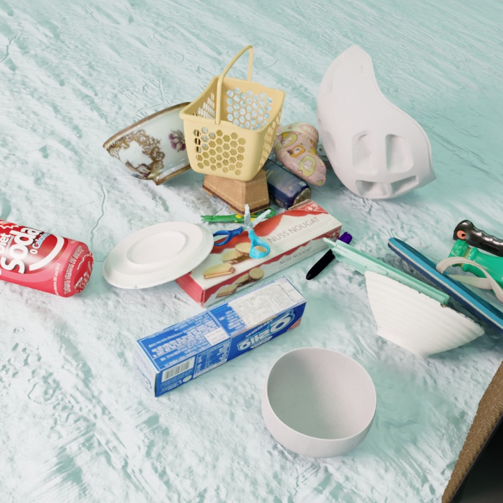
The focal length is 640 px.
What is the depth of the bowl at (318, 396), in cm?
74.7
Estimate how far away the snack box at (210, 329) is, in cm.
80.7
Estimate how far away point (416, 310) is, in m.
0.822
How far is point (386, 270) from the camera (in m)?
0.899
